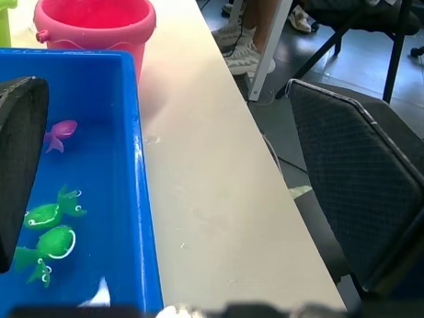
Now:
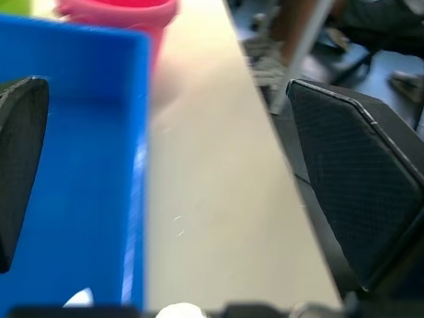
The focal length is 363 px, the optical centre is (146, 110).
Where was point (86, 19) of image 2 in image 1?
[67, 44]
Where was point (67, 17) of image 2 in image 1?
[47, 44]
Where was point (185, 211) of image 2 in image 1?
[184, 222]
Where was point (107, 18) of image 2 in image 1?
[88, 41]
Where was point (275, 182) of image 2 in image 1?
[265, 181]
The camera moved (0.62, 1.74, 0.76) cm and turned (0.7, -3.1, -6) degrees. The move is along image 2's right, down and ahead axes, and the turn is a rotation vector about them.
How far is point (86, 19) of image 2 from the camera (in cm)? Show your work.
Same point in image 1: (67, 44)
Lens distortion: small
Corrected for the turn = (67, 44) rotated by (-0.7, 3.1, 6) degrees = (94, 42)
Disparity in y = 42 - 19 = 23 px
Pixels from centre = 42 - 110 = -68 px
Depth = (focal length * move down - pixels from centre * move ahead) / disparity = (363 * 1.74 - (-68) * 0.76) / 23 = (631.62 - (-51.68)) / 23 = 683.3 / 23 = 29.7 cm
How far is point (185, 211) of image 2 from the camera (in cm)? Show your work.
Same point in image 1: (184, 222)
Lens distortion: small
Corrected for the turn = (184, 222) rotated by (-0.7, 3.1, 6) degrees = (192, 232)
Disparity in y = 232 - 211 = 21 px
Pixels from centre = 232 - 110 = 122 px
Depth = (focal length * move down - pixels from centre * move ahead) / disparity = (363 * 1.74 - 122 * 0.76) / 21 = (631.62 - 92.72) / 21 = 538.9 / 21 = 25.7 cm
